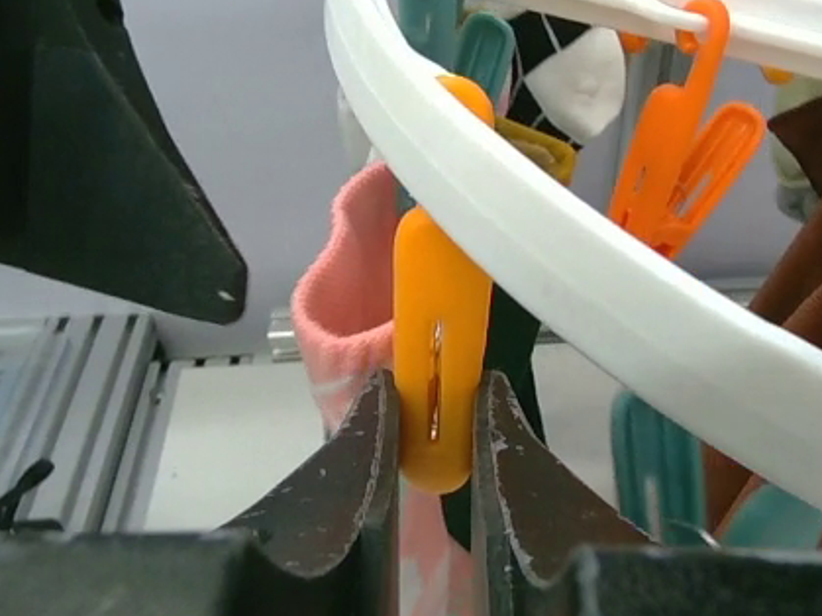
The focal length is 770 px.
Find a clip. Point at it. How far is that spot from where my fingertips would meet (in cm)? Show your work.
Where the fingertips would meet: pixel (443, 391), depth ~ 14.9 cm
Clip: pixel (438, 320), depth ~ 12.2 cm
Forward = object depth - fingertip depth = 12.2 - 14.9 = -2.7 cm
Right of the fingertips ~ 0.0 cm
Down from the fingertips ~ -1.5 cm
Distance = sqrt(forward**2 + right**2 + down**2) = sqrt((-2.7)**2 + 0.0**2 + (-1.5)**2) = 3.1 cm
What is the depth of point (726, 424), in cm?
9.7
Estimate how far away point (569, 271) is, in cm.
10.0
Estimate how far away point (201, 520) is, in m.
0.52
